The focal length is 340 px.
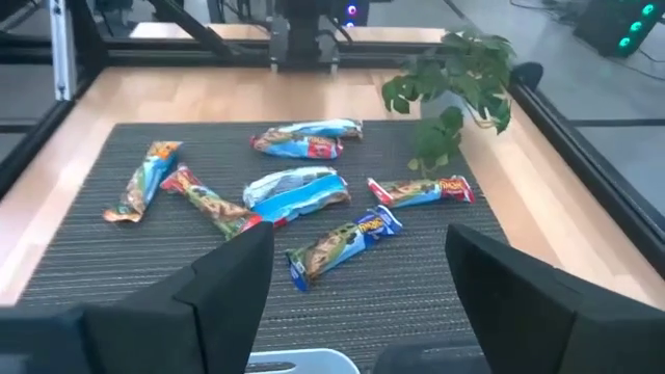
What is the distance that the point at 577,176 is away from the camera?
18.08 inches

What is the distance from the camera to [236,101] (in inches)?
21.08

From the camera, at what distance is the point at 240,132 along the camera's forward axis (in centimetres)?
48.0

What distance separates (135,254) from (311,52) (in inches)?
17.20

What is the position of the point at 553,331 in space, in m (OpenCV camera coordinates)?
(0.042, 0.028, 0.064)

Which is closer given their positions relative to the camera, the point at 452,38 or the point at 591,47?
the point at 452,38

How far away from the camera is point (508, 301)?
0.252ft

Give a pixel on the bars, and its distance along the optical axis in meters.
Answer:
(301,195), 0.371 meters

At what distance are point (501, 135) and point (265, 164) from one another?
35.5cm

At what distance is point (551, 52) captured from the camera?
2810mm

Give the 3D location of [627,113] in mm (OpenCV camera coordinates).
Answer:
(1963, -487, 2218)

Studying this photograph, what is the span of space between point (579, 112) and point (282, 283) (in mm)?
2580

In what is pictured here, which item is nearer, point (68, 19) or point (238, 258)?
point (238, 258)

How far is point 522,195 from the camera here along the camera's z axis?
0.43 meters

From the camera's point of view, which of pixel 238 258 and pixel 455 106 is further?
pixel 455 106

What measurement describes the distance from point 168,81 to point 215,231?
0.34 m

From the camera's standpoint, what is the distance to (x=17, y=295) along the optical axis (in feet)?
0.99

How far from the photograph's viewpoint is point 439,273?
1.126 ft
